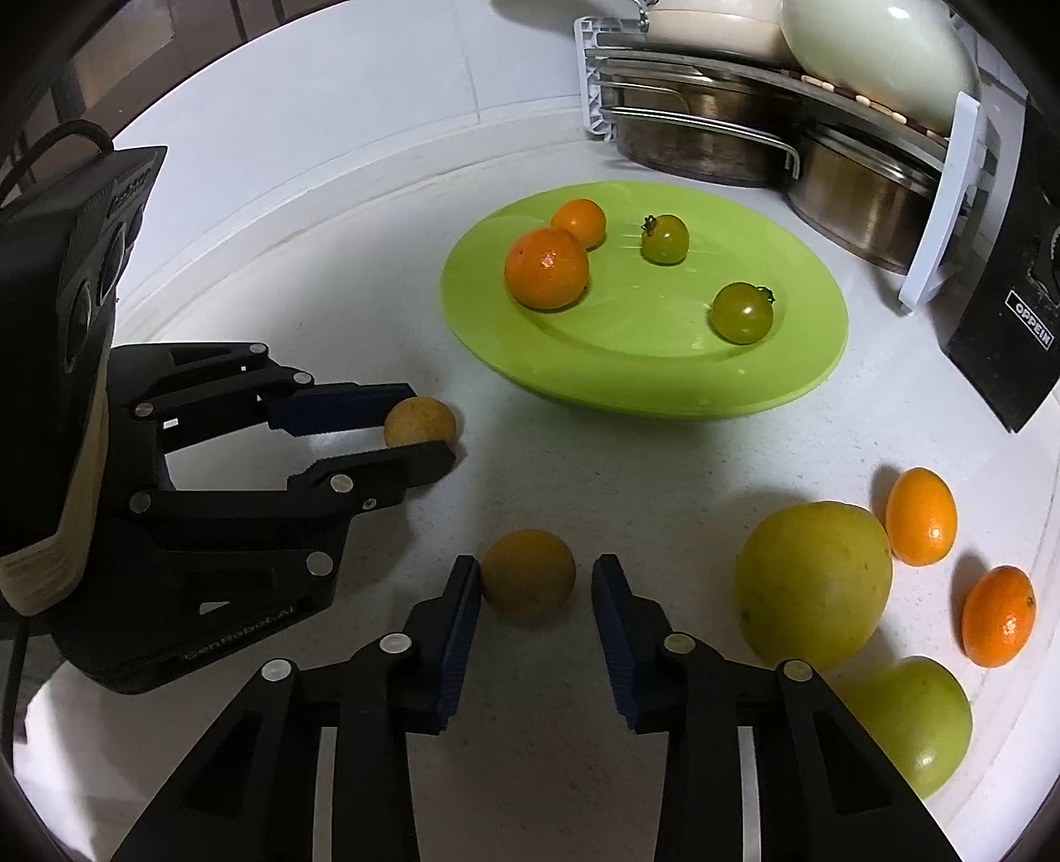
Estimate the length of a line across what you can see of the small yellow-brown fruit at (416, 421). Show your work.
True size: about 2.8 cm
Edges: (384, 421), (457, 422)
Size in the image = sqrt((457 - 384)^2 + (422 - 421)^2) = 73 px
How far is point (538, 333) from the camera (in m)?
0.17
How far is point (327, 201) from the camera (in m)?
0.33
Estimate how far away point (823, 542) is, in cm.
7.8
